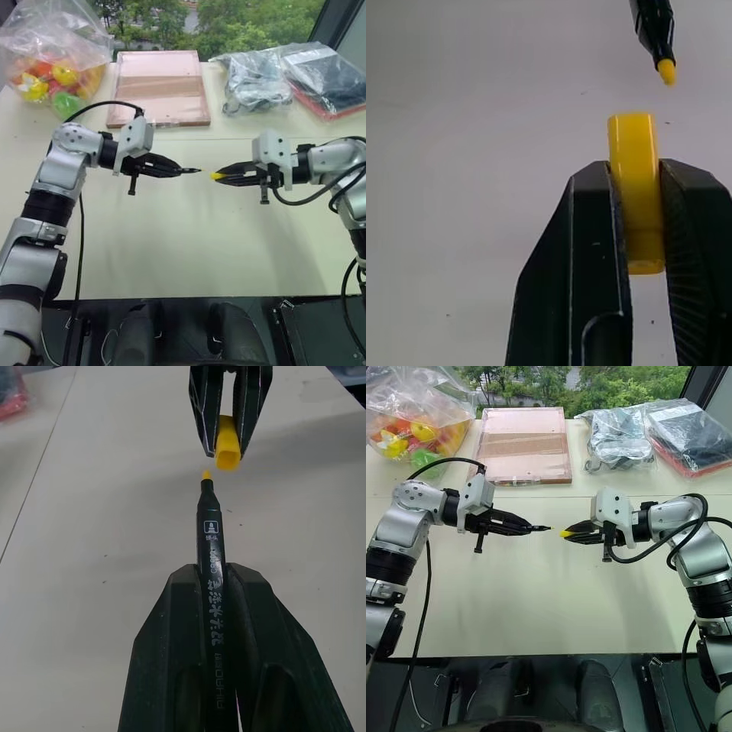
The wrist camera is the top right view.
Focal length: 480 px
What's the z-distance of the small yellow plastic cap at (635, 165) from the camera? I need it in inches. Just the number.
3.7
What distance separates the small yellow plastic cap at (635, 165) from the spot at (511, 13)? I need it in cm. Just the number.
22.3
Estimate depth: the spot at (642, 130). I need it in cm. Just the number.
9.7
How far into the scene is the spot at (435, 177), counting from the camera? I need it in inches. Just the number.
8.8
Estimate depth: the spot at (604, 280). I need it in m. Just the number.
0.064
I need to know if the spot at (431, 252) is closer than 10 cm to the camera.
no
